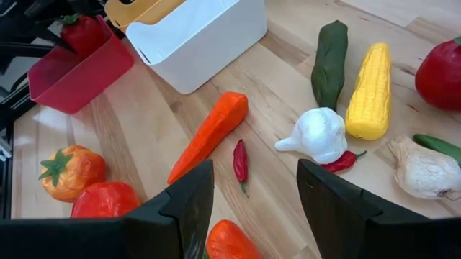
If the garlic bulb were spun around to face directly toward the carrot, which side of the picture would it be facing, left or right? Left
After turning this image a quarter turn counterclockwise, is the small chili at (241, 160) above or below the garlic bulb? Below
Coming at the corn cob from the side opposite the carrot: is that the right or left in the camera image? Right
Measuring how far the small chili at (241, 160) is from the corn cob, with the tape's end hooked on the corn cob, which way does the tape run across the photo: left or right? Left
